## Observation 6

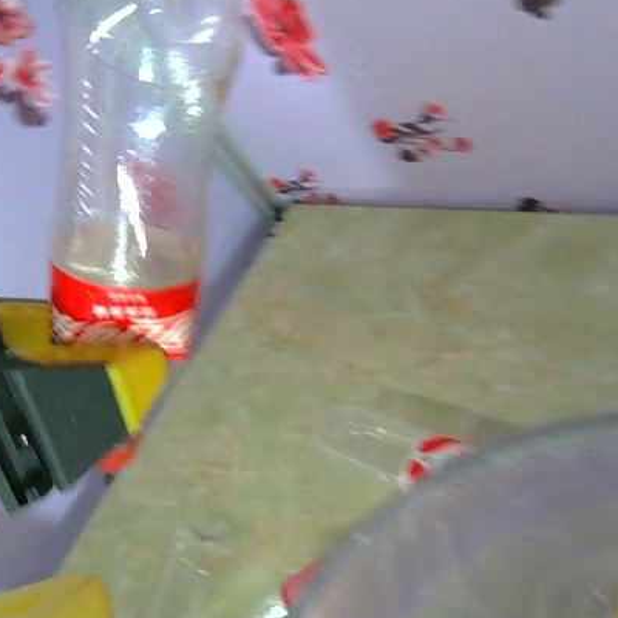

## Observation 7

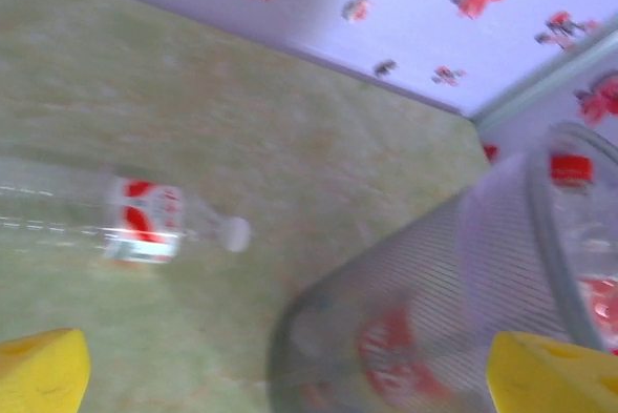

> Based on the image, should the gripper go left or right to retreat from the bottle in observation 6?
Right
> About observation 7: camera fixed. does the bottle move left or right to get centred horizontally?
Right
